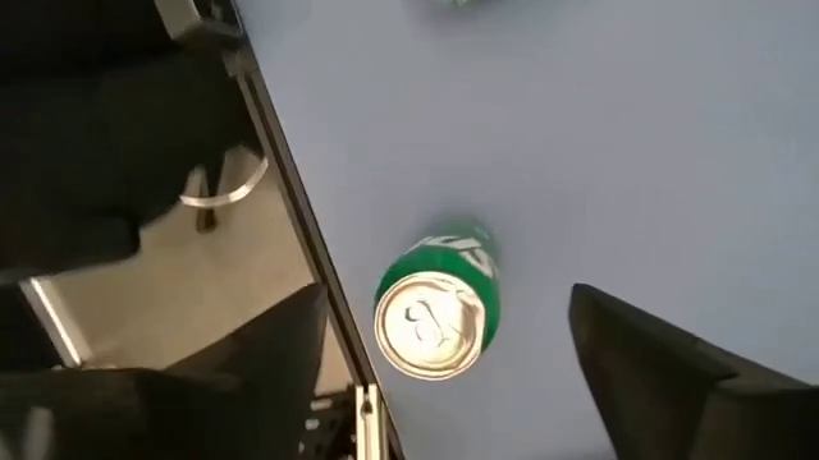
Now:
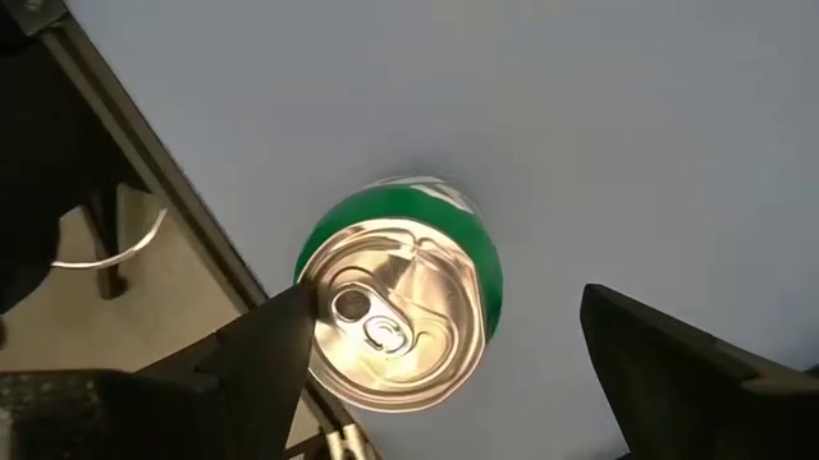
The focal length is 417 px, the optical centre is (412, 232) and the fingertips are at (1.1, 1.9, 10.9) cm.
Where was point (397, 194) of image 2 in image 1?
[449, 258]
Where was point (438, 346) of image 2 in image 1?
[452, 348]
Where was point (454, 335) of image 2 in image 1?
[463, 345]
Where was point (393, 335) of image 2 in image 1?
[430, 335]
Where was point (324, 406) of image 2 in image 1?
[358, 367]
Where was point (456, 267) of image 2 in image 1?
[475, 309]
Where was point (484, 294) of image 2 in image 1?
[486, 326]
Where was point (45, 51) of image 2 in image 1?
[236, 86]
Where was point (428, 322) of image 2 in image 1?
[451, 334]
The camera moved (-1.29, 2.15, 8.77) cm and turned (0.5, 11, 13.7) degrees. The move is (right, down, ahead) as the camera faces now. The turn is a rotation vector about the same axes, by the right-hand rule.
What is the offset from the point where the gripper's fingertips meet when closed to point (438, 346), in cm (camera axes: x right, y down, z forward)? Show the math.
In image 1: (452, 348)
Lens distortion: small
Without the rotation = (452, 348) rotated by (-0.5, -11, -13.7) degrees = (399, 348)
Shift in x = 399 - 438 = -39 px
Pixels from centre = 399 - 412 = -13 px
Depth = (focal length * move right - pixels from centre * move ahead) / shift = (417 * (-1.29) - (-13) * 8.77) / (-39) = (-537.93 - (-114.01)) / (-39) = -423.92 / (-39) = 10.9 cm
Right of the camera = (x - centre x) * depth / focal length = (438 - 412) * 10.9 / 417 = 0.7 cm
Down from the camera = (y - centre y) * depth / focal length = (346 - 232) * 10.9 / 417 = 3.0 cm
Offset = (right, down, depth) - fingertips = (0.7, 3.0, 10.9) - (1.1, 1.9, 10.9) = (-0.4, 1.1, 0.0) cm
Is that point where the fingertips would close? maybe
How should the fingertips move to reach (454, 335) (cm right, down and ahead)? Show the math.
In image 1: (463, 345)
Lens distortion: small
Without the rotation = (463, 345) rotated by (-0.5, -11, -13.7) degrees = (409, 342)
Shift in x = 409 - 454 = -45 px
Pixels from centre = 409 - 412 = -3 px
Depth = (focal length * move right - pixels from centre * move ahead) / shift = (417 * (-1.29) - (-3) * 8.77) / (-45) = (-537.93 - (-26.31)) / (-45) = -511.62 / (-45) = 11.4 cm
Right of the camera = (x - centre x) * depth / focal length = (454 - 412) * 11.4 / 417 = 1.1 cm
Down from the camera = (y - centre y) * depth / focal length = (335 - 232) * 11.4 / 417 = 2.8 cm
Offset = (right, down, depth) - fingertips = (1.1, 2.8, 11.4) - (1.1, 1.9, 10.9) = (0.0, 0.9, 0.5) cm
Is that point where the fingertips would close? maybe
